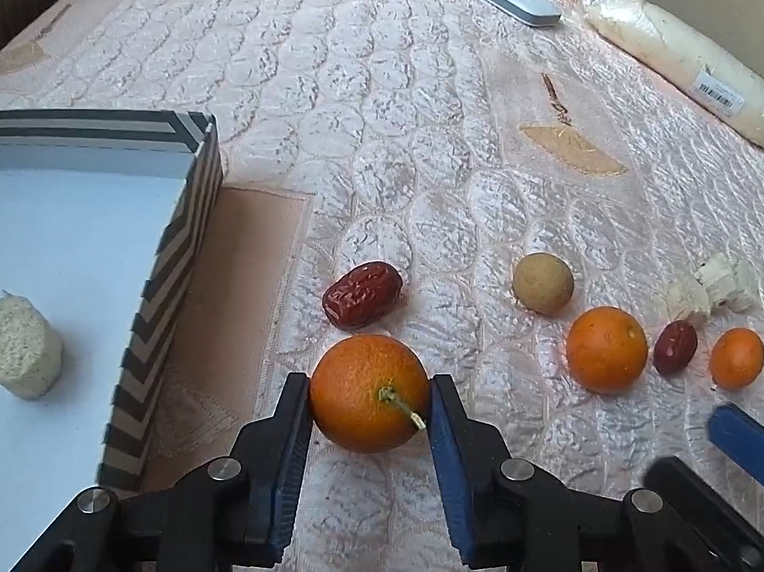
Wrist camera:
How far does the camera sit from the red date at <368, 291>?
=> Roughly 148 millimetres.
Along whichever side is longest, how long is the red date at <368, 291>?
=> Roughly 29 millimetres.
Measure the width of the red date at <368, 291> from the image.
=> Roughly 18 millimetres.
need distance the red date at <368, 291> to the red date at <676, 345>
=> Roughly 139 millimetres.
